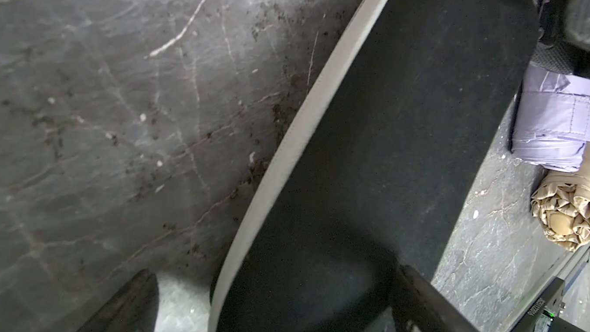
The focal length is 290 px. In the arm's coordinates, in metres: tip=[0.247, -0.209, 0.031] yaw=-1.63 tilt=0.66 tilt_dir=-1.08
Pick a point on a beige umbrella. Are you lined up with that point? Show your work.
Beige umbrella: at (574, 198)
Where the gripper would land, going straight down: (272, 288)
Offset right in the picture ≈ 0.340 m
Offset up in the picture ≈ -0.046 m (measured in the arm's xy plane; from this camera angle, the point appears above the landing spot)
Picture right, in the arm's axes = (cos(yaw), sin(yaw)) = (cos(-1.63), sin(-1.63)) = (-0.059, -0.998)
Picture up, in the arm's axes = (-sin(yaw), cos(yaw)) = (0.998, -0.059)
Move = offset right × picture right + offset up × picture up = 0.340 × (-0.059, -0.998) + (-0.046) × (0.998, -0.059) = (-0.066, -0.337) m
Target = tip + move = (0.247, -0.209) + (-0.066, -0.337) = (0.181, -0.546) m
Distance to move = √((-0.066)² + (-0.337)²) = 0.343 m
Lined up (within 0.02 m)? 0.343 ≥ 0.02, so no
